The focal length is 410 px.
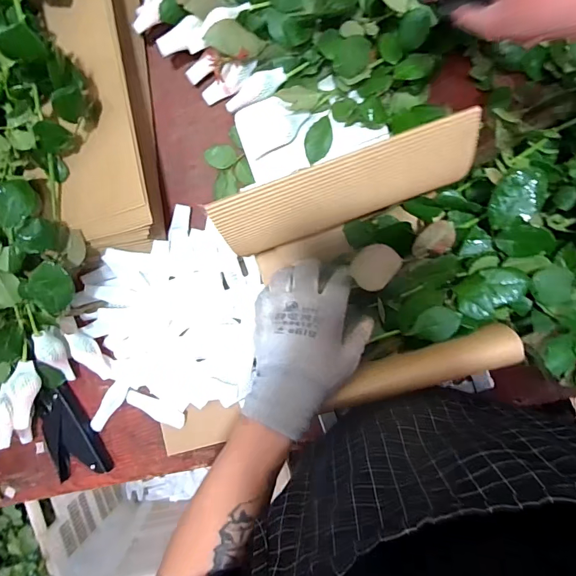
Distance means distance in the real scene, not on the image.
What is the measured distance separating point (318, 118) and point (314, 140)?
2.7 cm

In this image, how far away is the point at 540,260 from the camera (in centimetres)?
39.1

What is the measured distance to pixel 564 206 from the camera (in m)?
0.38

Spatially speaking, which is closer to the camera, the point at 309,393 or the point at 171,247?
the point at 309,393

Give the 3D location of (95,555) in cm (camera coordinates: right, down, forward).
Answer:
(-58.5, 81.4, 124.9)

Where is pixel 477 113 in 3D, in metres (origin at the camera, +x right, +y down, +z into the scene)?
(0.133, -0.123, 0.289)

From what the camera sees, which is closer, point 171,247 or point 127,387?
point 171,247

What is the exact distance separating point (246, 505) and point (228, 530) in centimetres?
2.6

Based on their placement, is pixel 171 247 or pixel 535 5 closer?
pixel 535 5

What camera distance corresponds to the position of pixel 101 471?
0.57 meters

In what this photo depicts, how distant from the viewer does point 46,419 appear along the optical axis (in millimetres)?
576

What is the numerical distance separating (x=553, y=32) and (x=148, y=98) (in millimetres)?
450

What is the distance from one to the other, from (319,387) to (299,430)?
1.50 inches

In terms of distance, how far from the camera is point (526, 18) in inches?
10.99

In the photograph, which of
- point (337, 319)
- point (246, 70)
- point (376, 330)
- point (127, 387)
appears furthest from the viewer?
point (127, 387)

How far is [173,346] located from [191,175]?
0.758 ft

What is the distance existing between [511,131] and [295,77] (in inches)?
10.19

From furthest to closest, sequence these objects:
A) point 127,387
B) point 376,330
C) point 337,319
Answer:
point 127,387 → point 376,330 → point 337,319

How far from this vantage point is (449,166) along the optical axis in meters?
0.33

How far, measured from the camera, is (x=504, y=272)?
0.38 m

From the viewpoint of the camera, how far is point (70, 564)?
1.18 meters

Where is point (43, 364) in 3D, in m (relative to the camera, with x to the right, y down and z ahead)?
(-0.317, 0.100, 0.533)

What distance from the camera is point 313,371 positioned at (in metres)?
0.34
